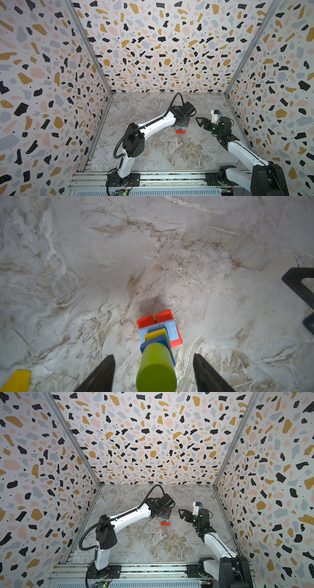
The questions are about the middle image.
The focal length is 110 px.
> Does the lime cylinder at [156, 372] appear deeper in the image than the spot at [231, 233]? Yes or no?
no
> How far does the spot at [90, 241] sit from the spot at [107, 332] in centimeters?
19.1 cm
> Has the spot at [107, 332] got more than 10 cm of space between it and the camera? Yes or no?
yes
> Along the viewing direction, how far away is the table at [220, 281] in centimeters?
24.3 cm
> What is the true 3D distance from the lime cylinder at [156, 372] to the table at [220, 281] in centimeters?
23.5 cm
